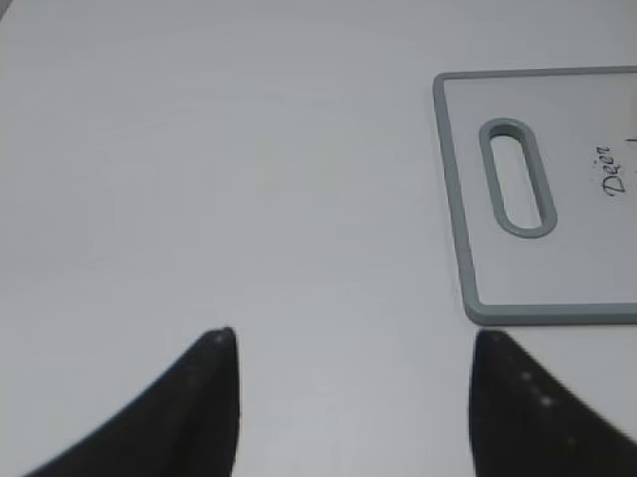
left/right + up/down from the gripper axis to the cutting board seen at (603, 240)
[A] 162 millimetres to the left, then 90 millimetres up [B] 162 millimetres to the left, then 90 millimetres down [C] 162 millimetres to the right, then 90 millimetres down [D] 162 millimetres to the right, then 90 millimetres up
C

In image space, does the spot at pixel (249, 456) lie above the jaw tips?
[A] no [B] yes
A

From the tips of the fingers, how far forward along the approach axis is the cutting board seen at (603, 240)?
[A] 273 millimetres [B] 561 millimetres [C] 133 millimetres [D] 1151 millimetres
A

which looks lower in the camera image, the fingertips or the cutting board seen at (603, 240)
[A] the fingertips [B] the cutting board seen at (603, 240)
A

